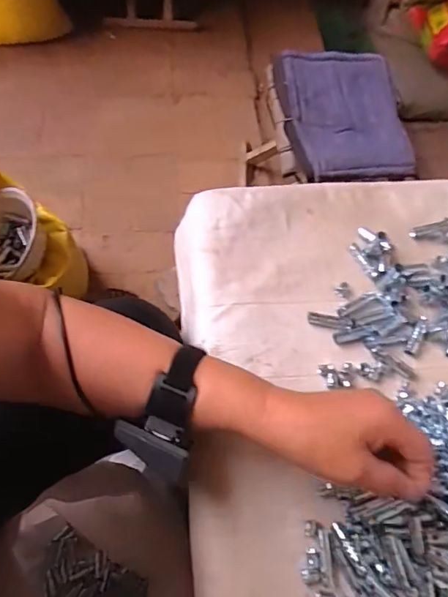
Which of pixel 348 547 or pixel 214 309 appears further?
pixel 214 309

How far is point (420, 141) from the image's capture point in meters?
1.77

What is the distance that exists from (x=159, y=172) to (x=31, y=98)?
0.46 metres

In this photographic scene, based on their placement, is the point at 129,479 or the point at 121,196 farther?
the point at 121,196

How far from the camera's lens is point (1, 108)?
1312 mm

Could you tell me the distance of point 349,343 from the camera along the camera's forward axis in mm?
496

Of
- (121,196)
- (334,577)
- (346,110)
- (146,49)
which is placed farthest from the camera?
(146,49)

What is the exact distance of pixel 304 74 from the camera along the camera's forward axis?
1.01 m

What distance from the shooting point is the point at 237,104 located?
133.5cm

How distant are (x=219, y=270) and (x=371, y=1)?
191.1cm

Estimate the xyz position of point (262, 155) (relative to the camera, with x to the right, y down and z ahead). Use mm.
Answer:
(95, -363, 1206)

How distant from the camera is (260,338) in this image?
0.48 m

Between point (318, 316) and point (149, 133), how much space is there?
3.326 ft

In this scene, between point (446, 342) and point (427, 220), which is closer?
point (446, 342)

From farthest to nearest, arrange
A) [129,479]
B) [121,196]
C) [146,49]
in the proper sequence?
1. [146,49]
2. [121,196]
3. [129,479]

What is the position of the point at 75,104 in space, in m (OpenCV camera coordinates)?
(-0.422, -0.548, 1.303)

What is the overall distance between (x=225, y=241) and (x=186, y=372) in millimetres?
200

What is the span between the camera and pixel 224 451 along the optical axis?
1.400 feet

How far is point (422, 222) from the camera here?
0.57 metres

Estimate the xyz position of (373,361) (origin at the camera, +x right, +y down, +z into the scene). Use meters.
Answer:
(0.150, 0.063, 0.490)

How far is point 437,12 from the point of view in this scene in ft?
5.57

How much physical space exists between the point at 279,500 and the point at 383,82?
918 mm

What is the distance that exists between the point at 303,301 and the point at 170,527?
1.358ft
